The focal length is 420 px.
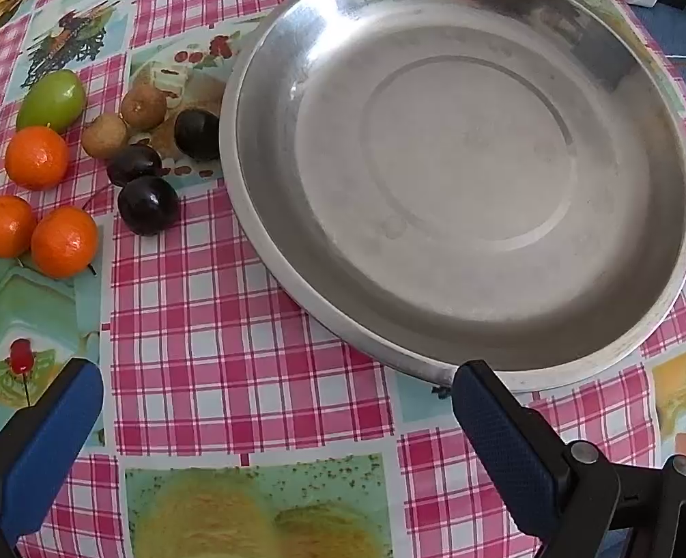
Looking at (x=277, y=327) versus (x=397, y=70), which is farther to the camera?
(x=397, y=70)

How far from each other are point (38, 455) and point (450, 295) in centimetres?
15.8

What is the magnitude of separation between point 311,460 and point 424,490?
0.048m

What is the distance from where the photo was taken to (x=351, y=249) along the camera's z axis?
0.183 m

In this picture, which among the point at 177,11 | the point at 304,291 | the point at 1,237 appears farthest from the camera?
the point at 177,11

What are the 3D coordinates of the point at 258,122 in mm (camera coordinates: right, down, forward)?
(-38, -71, 179)

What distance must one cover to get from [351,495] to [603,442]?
113 millimetres

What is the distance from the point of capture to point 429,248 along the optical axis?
7.16 inches

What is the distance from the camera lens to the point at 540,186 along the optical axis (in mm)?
187

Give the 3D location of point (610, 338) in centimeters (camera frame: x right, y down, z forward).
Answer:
(10.5, 2.5, 13.8)

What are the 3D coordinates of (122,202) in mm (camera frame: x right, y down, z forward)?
(-101, -34, 171)

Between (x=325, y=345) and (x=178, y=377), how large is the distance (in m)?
0.066

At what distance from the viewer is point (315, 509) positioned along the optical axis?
15.2cm

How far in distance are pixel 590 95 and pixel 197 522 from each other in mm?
296

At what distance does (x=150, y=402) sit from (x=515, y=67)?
0.259 m

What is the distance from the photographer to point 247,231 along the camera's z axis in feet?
0.499

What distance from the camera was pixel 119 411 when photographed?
0.166 m

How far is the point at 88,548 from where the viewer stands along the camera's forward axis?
0.471ft

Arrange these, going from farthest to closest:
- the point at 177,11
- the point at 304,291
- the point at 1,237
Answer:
the point at 177,11, the point at 1,237, the point at 304,291

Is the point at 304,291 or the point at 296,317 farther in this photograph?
the point at 296,317

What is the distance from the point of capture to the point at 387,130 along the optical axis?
0.198 metres

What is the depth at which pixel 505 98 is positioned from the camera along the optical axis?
20.1cm

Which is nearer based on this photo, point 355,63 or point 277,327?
point 277,327
